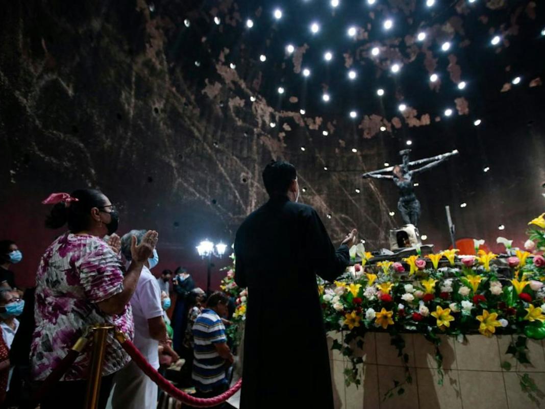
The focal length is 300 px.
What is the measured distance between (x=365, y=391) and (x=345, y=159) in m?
9.32

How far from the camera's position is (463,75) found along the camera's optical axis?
31.0 feet

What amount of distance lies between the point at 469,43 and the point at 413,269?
9.80 metres

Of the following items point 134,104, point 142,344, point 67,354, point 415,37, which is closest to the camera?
point 67,354

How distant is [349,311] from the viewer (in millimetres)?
2816

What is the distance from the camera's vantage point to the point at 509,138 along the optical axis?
844 cm

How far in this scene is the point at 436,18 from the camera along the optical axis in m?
9.40

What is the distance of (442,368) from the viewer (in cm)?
232

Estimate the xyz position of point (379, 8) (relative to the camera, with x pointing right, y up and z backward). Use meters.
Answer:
(3.59, 6.52, -9.86)

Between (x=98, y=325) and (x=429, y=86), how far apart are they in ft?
38.8

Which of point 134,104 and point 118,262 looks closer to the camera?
point 118,262

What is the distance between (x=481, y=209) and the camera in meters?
8.91

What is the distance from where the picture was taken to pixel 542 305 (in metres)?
2.17

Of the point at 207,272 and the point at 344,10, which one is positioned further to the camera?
the point at 344,10

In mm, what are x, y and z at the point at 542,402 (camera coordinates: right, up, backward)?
(1883, -1375, -2000)

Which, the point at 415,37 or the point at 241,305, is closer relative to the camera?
the point at 241,305

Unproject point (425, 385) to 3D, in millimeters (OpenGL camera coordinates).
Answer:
(1228, -1449, -2355)

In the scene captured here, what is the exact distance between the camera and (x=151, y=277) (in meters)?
2.24

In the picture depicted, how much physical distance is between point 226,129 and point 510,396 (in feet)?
26.7

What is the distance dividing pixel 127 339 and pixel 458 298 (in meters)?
2.43

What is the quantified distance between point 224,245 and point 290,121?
5.65 meters

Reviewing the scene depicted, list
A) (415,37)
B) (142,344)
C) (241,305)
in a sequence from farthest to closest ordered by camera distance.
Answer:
(415,37) > (241,305) > (142,344)

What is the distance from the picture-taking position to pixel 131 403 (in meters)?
2.04
